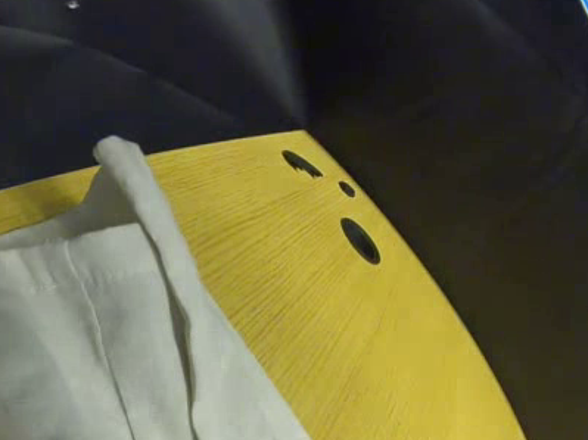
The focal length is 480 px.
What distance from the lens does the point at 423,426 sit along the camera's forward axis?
303mm

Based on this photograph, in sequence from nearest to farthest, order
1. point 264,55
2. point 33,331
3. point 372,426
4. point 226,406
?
1. point 33,331
2. point 226,406
3. point 372,426
4. point 264,55

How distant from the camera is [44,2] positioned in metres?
0.377

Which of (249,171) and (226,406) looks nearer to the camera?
(226,406)

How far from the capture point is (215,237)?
26.9 centimetres

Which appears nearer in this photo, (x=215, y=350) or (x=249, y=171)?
(x=215, y=350)

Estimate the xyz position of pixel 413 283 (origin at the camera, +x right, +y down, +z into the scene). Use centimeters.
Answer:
(12.2, 6.4, 46.4)

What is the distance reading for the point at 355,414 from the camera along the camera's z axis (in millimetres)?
249

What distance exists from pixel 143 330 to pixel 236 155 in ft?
0.789

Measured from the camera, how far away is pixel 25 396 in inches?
4.31

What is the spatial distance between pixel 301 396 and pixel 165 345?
0.092 metres

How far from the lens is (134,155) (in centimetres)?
21.1

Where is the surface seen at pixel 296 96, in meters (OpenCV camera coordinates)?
(0.014, -0.163, 0.543)

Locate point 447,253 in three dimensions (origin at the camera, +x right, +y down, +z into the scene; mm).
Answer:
(177, 33, 520)

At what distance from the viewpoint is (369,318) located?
338mm

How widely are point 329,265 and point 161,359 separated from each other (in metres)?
0.202

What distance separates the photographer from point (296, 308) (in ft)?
0.906

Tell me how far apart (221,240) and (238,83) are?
1.026 ft

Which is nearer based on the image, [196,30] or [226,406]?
[226,406]

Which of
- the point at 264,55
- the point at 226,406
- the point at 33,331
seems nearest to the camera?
the point at 33,331

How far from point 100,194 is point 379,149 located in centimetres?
37.6

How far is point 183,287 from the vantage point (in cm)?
18.7

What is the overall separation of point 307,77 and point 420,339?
0.334 m
